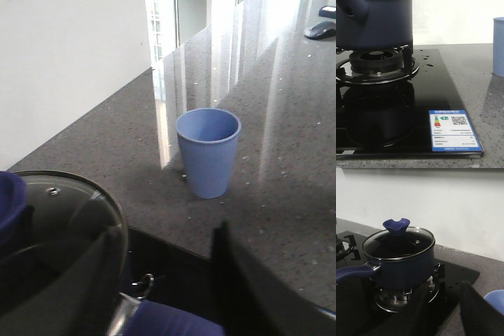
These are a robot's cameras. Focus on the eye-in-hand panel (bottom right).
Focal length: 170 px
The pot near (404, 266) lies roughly 0.250 m from the fingertips.
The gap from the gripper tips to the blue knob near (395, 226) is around 0.310 m.
